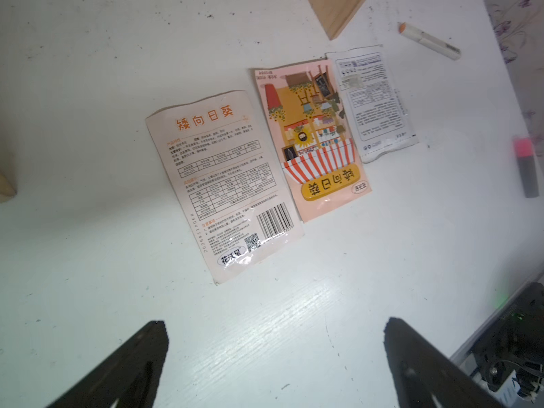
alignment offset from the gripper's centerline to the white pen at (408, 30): 0.205 meters right / 0.150 meters up
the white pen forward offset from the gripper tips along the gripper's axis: 0.366 meters
